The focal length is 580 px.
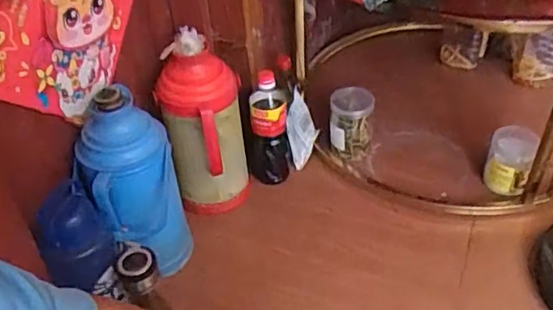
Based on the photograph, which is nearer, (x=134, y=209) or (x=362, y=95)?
(x=134, y=209)

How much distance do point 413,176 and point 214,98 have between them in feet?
1.615

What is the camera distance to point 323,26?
5.423ft

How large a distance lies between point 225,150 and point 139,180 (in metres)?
0.192

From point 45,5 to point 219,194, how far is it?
505 millimetres

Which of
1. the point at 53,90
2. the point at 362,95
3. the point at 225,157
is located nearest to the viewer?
the point at 53,90

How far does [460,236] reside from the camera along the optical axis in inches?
44.90

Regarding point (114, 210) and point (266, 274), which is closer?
point (114, 210)

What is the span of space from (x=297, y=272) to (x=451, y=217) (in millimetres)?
338

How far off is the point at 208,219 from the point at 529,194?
2.207 ft

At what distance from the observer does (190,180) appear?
1160mm

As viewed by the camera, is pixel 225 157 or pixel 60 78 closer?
pixel 60 78

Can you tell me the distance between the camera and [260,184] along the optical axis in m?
1.248

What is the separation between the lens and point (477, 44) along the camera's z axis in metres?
1.555

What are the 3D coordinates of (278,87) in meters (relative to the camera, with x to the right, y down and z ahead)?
(0.005, -0.140, 1.195)

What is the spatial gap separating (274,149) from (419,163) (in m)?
0.339

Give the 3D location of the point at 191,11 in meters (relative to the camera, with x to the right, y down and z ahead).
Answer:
(-0.177, -0.301, 1.224)

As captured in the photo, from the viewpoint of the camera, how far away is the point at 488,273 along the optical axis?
1072 mm

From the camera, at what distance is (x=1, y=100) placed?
2.630 feet

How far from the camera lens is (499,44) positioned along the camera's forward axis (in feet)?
5.047

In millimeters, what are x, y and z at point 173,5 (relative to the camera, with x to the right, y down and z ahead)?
(-211, -310, 1207)

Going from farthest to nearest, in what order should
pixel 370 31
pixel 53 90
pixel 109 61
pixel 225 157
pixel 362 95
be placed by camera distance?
1. pixel 370 31
2. pixel 362 95
3. pixel 225 157
4. pixel 109 61
5. pixel 53 90

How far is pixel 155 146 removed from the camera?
0.953 meters
